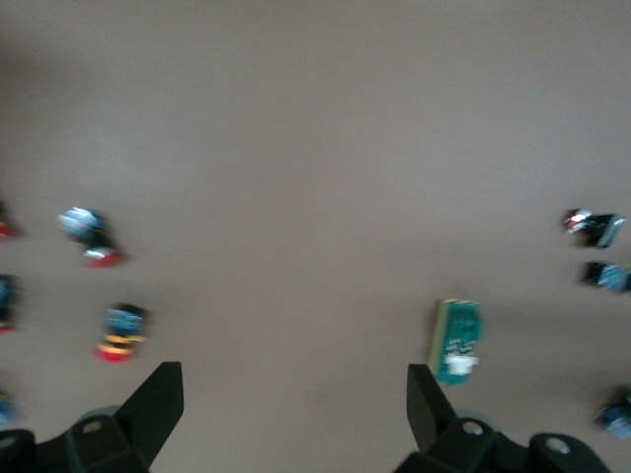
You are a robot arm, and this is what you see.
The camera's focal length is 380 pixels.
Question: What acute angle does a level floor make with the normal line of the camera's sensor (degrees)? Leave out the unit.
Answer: 83

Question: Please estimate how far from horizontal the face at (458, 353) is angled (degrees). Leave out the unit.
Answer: 15

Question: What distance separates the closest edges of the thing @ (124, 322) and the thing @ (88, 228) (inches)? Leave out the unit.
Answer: 2.0

